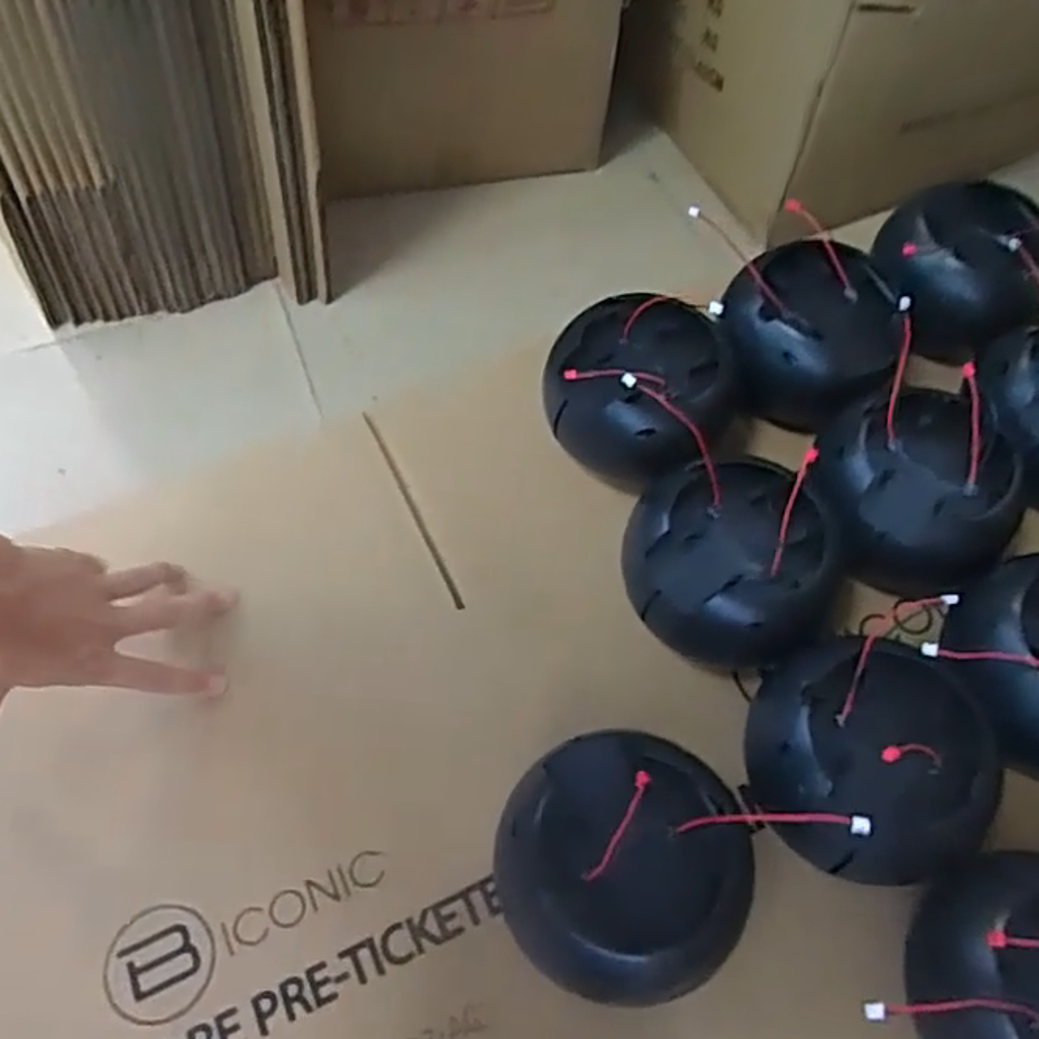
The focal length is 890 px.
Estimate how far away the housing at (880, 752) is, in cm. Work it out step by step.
Edges: (743, 760), (1002, 760)
Real size ≈ 14.4 cm
Size in the image = 1002 − 743 = 259 px
Distance = focal length × real size ÷ size in the image = 890 × 14.4 ÷ 259 = 49.5 cm
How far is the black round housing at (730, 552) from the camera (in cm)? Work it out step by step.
Edges: (620, 565), (842, 565)
Real size ≈ 13.9 cm
Size in the image = 842 − 620 = 222 px
Distance = focal length × real size ÷ size in the image = 890 × 13.9 ÷ 222 = 55.7 cm
